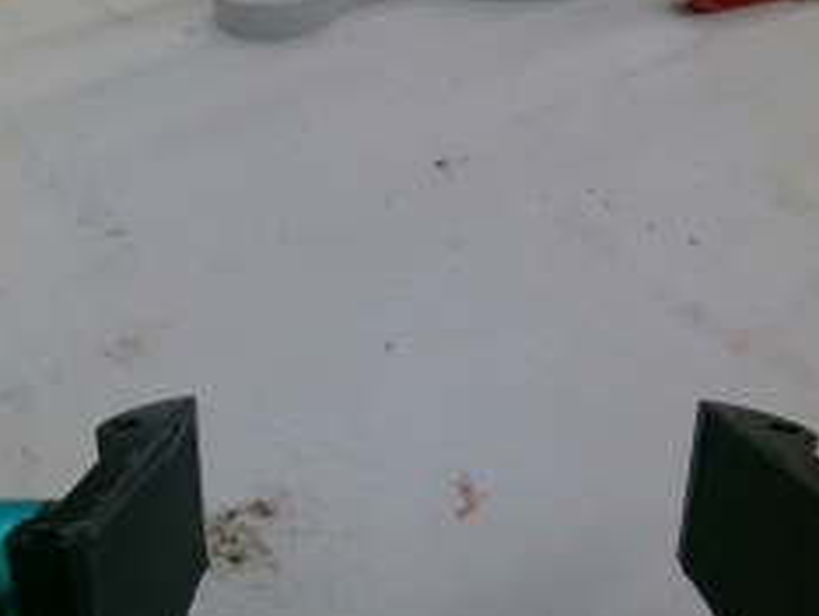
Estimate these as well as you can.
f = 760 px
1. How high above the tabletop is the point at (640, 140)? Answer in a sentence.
It's 0mm up.
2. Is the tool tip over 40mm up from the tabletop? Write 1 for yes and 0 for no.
1
